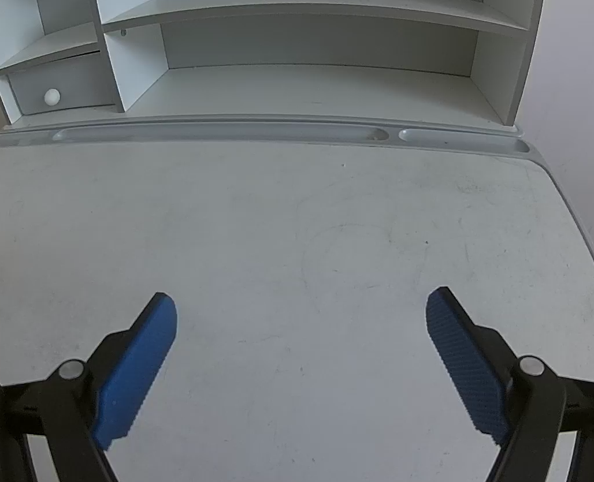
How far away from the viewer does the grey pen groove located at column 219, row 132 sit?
Roughly 35.2 cm.

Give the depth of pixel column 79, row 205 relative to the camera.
Around 28.4 cm.

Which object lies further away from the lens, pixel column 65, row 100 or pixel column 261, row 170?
My answer is pixel column 65, row 100.

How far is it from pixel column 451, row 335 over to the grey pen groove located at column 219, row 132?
Just about 31.9 cm.

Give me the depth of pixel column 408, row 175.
29.4 cm or so.

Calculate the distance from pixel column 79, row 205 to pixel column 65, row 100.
Estimated: 23.8 cm.

